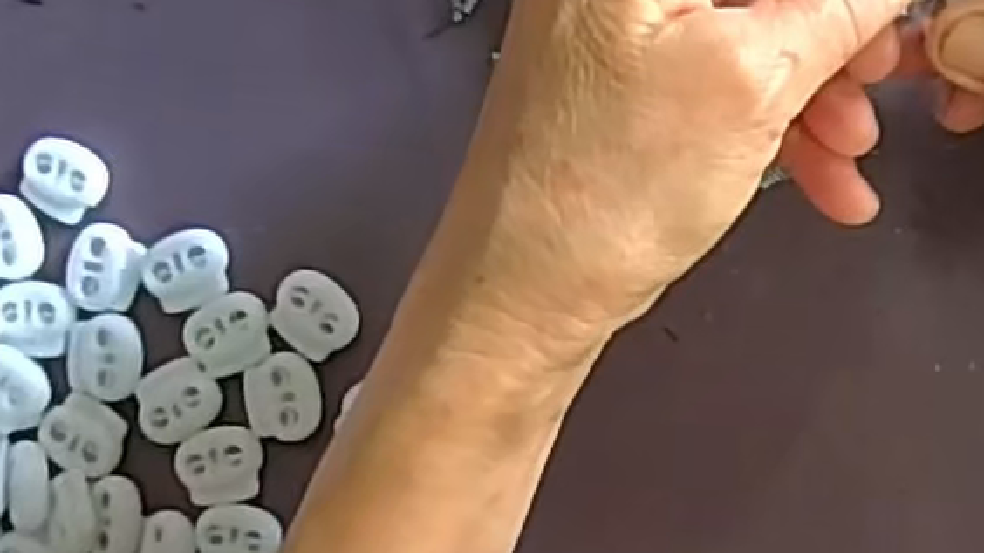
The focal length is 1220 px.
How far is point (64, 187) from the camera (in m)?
0.31
